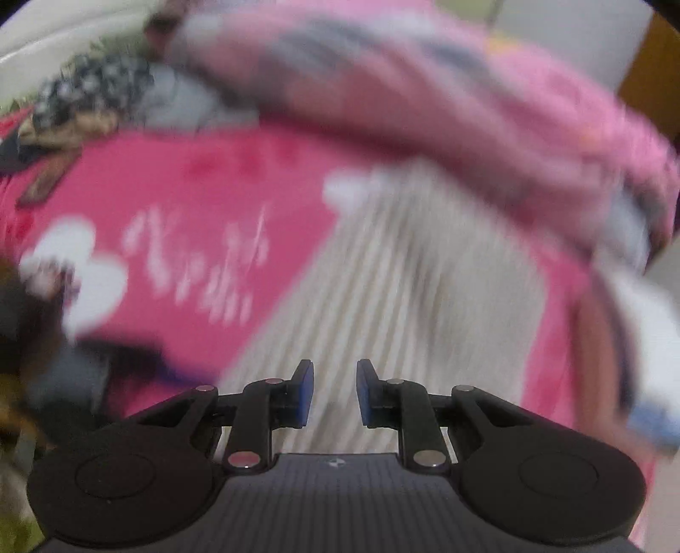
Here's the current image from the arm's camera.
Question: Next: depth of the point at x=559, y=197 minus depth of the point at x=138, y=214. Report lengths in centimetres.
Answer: 10 centimetres

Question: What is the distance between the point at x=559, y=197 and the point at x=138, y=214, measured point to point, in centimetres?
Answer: 70 centimetres

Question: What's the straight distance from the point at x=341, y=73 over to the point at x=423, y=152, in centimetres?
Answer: 20 centimetres

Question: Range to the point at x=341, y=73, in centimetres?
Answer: 43 centimetres

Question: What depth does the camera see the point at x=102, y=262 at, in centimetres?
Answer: 32 centimetres

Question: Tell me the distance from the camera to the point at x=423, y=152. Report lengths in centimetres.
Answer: 52 centimetres

